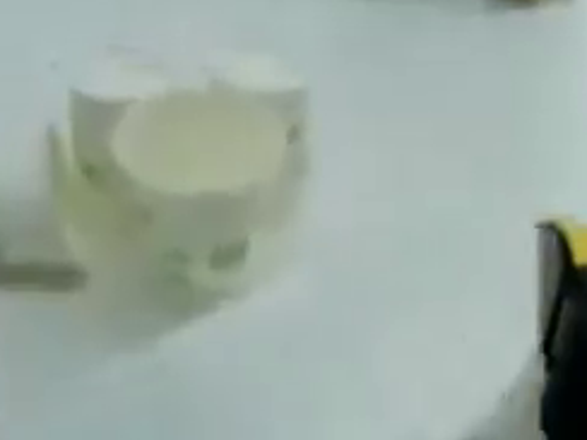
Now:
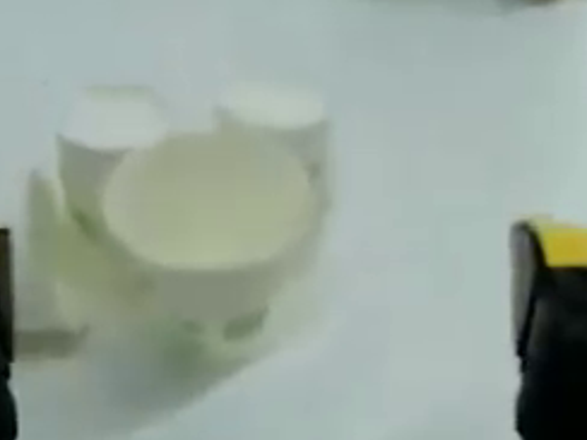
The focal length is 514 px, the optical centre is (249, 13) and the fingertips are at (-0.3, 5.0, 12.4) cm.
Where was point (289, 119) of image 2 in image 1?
[273, 84]
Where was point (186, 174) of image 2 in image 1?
[183, 124]
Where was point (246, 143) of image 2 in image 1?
[234, 102]
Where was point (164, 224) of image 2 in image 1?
[164, 162]
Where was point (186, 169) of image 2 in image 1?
[183, 120]
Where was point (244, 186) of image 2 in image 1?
[231, 133]
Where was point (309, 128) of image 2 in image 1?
[289, 93]
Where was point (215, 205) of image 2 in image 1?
[206, 146]
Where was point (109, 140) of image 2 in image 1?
[118, 92]
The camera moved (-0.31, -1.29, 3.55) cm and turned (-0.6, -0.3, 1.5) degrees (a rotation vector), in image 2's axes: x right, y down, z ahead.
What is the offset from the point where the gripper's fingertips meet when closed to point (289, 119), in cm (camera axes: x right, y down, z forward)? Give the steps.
Match in image 1: (273, 84)
Lens distortion: small
Corrected for the turn = (273, 84) rotated by (0.6, 0.3, -1.5) degrees = (277, 78)
Parallax in y = 78 - 119 = -41 px
Pixels from centre = 78 - 13 = 65 px
Depth = (focal length * move down - pixels from centre * move ahead) / parallax = (514 * (-1.29) - 65 * 3.55) / (-41) = (-663.06 - 230.75) / (-41) = -893.81 / (-41) = 21.8 cm
Right of the camera = (x - centre x) * depth / focal length = (289 - 249) * 21.8 / 514 = 1.7 cm
Down from the camera = (y - centre y) * depth / focal length = (119 - 13) * 21.8 / 514 = 4.5 cm
Offset = (right, down, depth) - fingertips = (1.7, 4.5, 21.8) - (-0.3, 5.0, 12.4) = (2.0, -0.5, 9.4) cm
Between the fingers? no
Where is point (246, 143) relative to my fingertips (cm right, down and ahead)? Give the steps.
Match in image 1: (234, 102)
Lens distortion: small
Corrected for the turn = (234, 102) rotated by (0.6, 0.3, -1.5) degrees = (239, 97)
Parallax in y = 97 - 143 = -46 px
Pixels from centre = 97 - 13 = 84 px
Depth = (focal length * move down - pixels from centre * move ahead) / parallax = (514 * (-1.29) - 84 * 3.55) / (-46) = (-663.06 - 298.2) / (-46) = -961.26 / (-46) = 20.9 cm
Right of the camera = (x - centre x) * depth / focal length = (246 - 249) * 20.9 / 514 = -0.1 cm
Down from the camera = (y - centre y) * depth / focal length = (143 - 13) * 20.9 / 514 = 5.3 cm
Offset = (right, down, depth) - fingertips = (-0.1, 5.3, 20.9) - (-0.3, 5.0, 12.4) = (0.2, 0.3, 8.5) cm
Between the fingers? no
